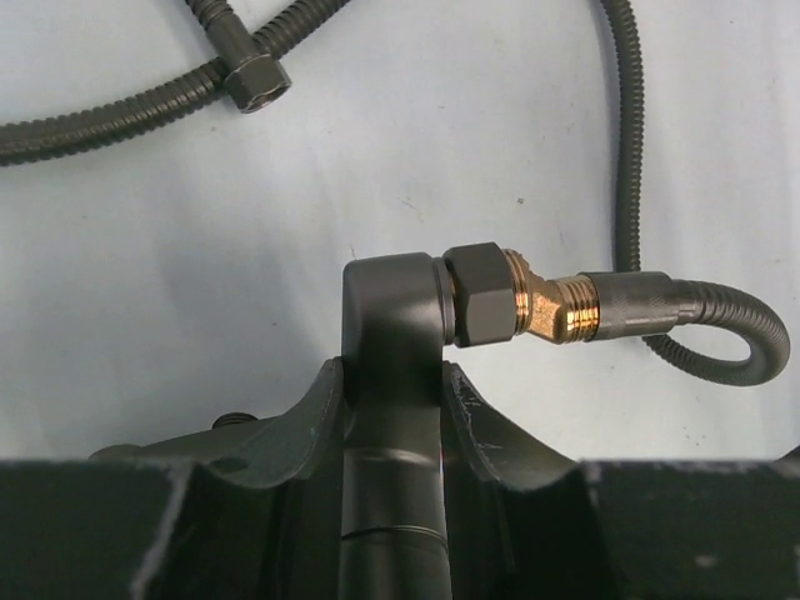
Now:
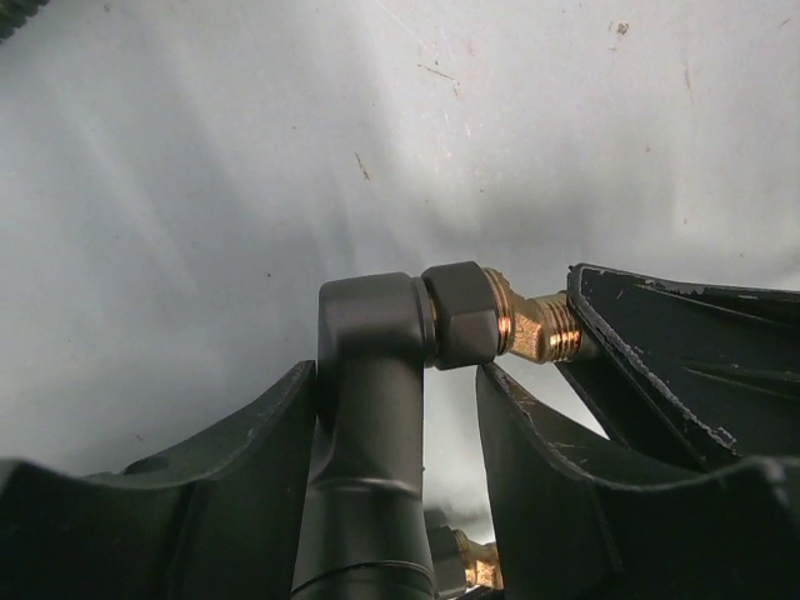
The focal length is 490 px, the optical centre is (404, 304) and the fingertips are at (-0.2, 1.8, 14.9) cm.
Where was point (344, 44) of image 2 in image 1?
[350, 177]
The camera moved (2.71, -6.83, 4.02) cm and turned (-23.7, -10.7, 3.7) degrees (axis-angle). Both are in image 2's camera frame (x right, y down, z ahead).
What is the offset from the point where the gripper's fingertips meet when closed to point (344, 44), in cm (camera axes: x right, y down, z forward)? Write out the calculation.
Same point in image 1: (350, 177)
Lens distortion: small
Corrected for the turn = (350, 177) rotated by (23.7, 10.7, -3.7) degrees = (424, -79)
Shift in y = -79 - 44 = -123 px
Pixels from centre = -79 - 304 = -383 px
Depth = (focal length * move down - pixels from centre * move ahead) / shift = (490 * (-6.83) - (-383) * 4.02) / (-123) = (-3346.7 - (-1539.66)) / (-123) = -1807.04 / (-123) = 14.7 cm
Right of the camera = (x - centre x) * depth / focal length = (344 - 404) * 14.7 / 490 = -1.8 cm
Down from the camera = (y - centre y) * depth / focal length = (44 - 304) * 14.7 / 490 = -7.8 cm
From the fingertips = (right, down, depth) - fingertips = (-1.8, -7.8, 14.7) - (-0.2, 1.8, 14.9) = (-1.6, -9.6, -0.2) cm
Between the fingers? no
